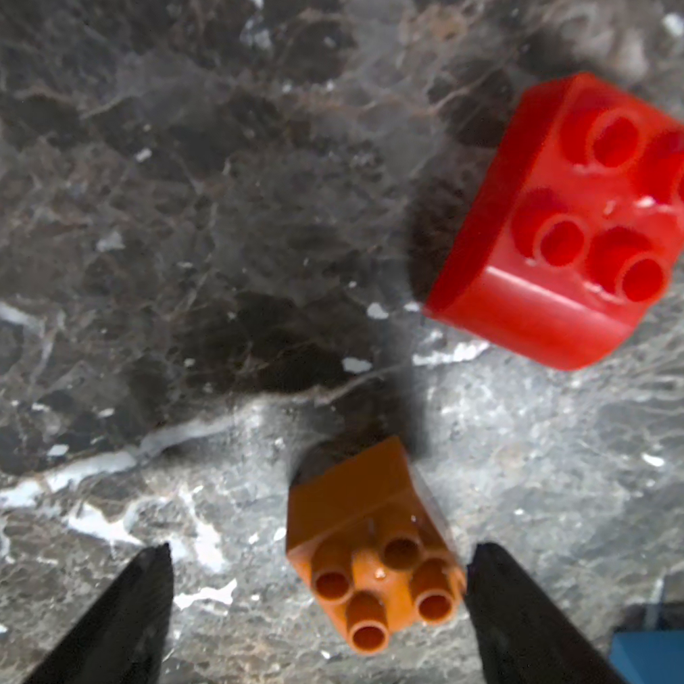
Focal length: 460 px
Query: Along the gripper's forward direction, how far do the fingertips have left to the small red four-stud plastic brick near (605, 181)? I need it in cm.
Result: 1.5 centimetres
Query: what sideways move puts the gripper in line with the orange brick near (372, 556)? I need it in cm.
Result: 1.2 centimetres right
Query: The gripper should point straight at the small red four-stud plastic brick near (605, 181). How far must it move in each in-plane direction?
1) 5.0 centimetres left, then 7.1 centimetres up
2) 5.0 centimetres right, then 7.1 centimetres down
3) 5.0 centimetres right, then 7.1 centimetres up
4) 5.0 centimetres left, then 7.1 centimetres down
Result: 3
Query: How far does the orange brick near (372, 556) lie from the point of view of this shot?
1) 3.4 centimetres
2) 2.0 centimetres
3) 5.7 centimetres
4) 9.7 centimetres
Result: 4
